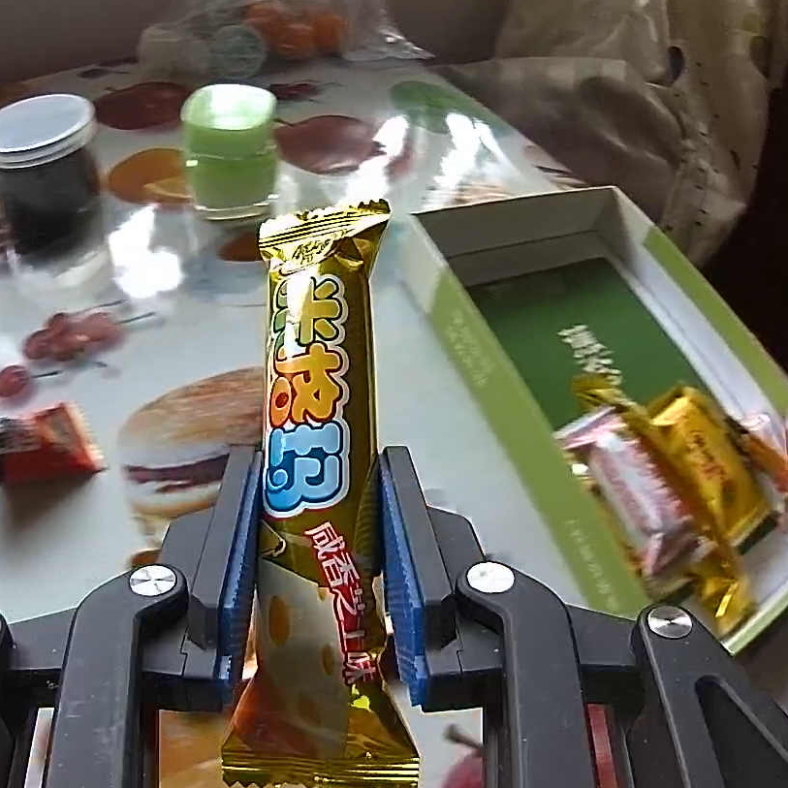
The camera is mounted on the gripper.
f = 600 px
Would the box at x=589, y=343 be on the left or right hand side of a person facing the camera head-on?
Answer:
left
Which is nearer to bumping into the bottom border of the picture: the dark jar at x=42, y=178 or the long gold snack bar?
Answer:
the long gold snack bar
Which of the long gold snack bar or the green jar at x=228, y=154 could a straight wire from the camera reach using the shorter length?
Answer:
the long gold snack bar
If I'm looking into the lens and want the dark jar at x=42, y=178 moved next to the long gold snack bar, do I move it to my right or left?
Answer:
left
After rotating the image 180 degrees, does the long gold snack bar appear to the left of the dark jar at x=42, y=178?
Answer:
yes
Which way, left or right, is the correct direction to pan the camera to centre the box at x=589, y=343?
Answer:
right
